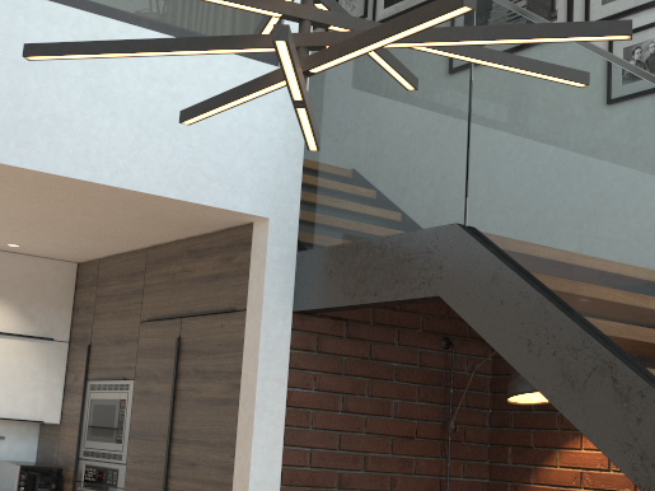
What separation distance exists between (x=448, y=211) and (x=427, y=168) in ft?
0.76

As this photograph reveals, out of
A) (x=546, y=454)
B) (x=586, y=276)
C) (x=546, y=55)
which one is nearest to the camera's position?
(x=586, y=276)

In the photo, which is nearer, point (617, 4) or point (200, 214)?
point (200, 214)

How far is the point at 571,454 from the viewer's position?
5.16 m

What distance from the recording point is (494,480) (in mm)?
5540

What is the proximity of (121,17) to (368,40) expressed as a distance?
3.11 metres

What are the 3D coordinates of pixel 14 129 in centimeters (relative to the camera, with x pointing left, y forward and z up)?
(122, 432, 45)

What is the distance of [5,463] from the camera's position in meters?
6.32

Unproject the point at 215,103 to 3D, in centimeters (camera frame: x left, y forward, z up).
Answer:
(22, 215, 27)

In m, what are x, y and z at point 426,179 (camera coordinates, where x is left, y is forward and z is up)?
(-0.39, 4.45, 0.26)

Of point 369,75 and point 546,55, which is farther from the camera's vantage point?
point 369,75

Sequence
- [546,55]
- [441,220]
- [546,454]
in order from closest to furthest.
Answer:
[546,55]
[441,220]
[546,454]

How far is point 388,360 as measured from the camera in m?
5.28

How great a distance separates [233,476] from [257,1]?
10.8 feet

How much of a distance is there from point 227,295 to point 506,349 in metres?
1.67

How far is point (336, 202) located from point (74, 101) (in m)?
1.21

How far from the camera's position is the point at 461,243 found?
13.7ft

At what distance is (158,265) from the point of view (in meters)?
5.79

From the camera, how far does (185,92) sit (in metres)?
4.79

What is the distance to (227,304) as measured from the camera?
5152mm

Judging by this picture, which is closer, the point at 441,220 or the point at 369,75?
the point at 441,220

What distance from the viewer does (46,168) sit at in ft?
14.4

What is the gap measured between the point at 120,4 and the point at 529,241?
6.60 feet
